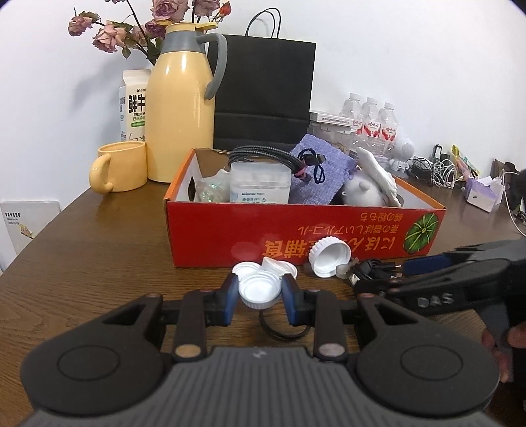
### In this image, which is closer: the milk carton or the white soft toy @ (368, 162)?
The white soft toy.

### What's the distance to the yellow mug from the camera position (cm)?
37.0 centimetres.

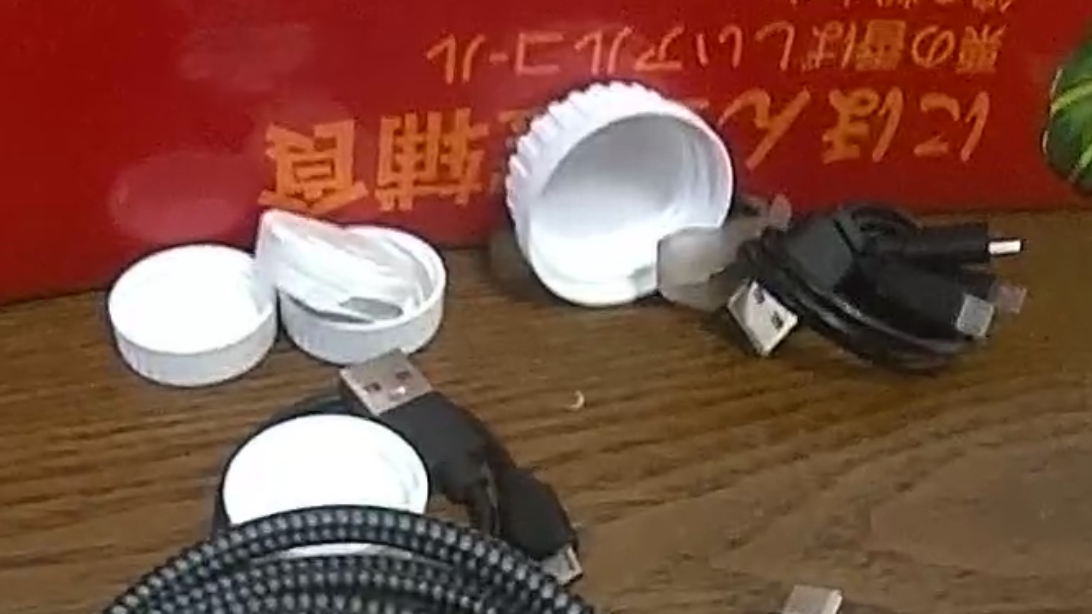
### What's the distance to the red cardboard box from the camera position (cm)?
20.0 centimetres.

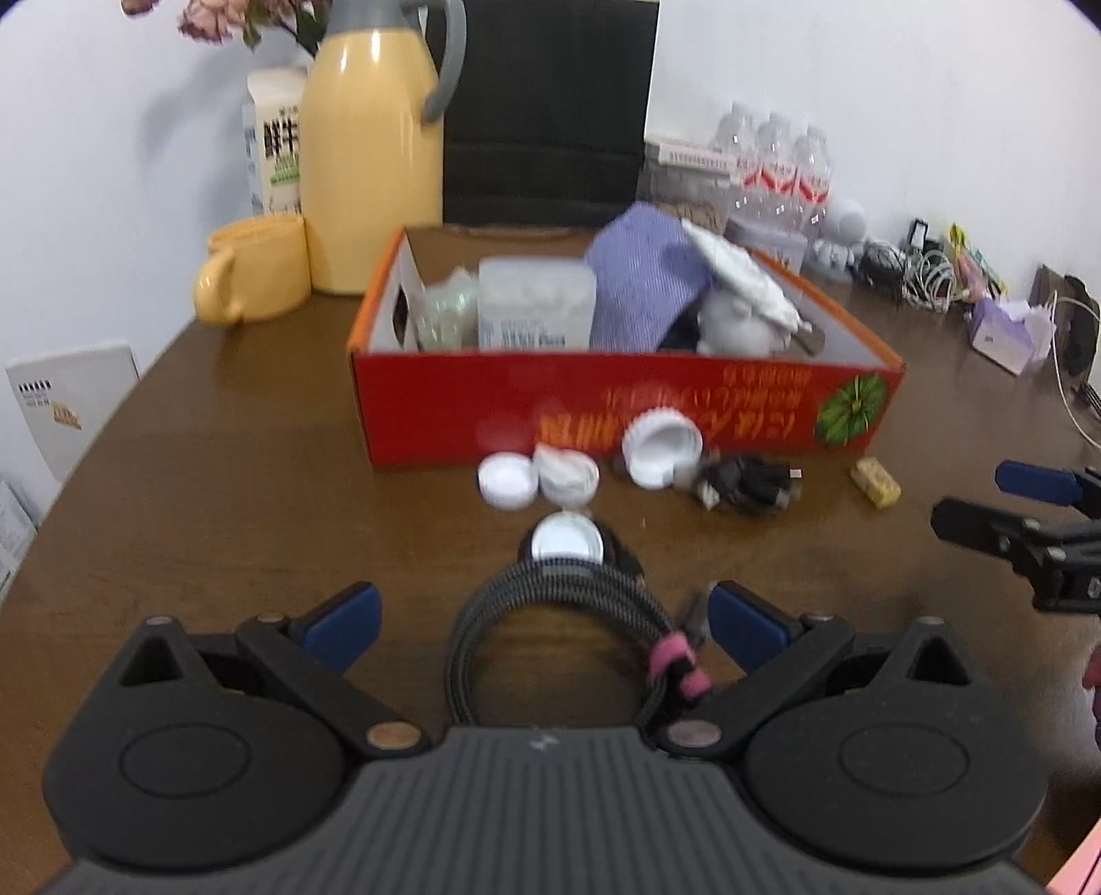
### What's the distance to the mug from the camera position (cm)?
37.2 centimetres.

